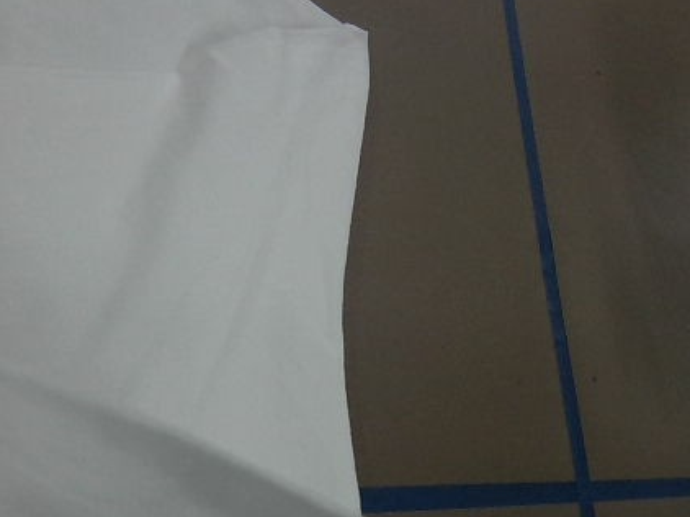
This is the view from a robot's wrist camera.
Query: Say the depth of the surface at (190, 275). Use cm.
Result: 28.0 cm
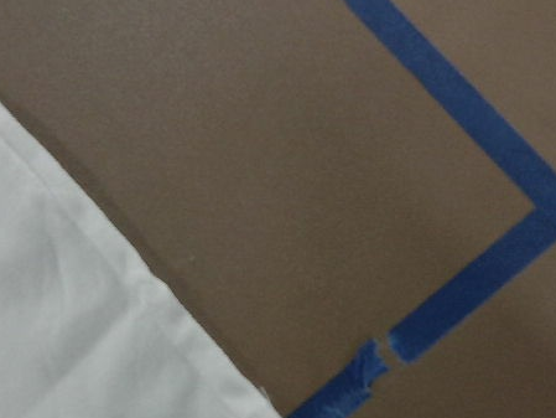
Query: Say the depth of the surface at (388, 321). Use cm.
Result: 15.7 cm
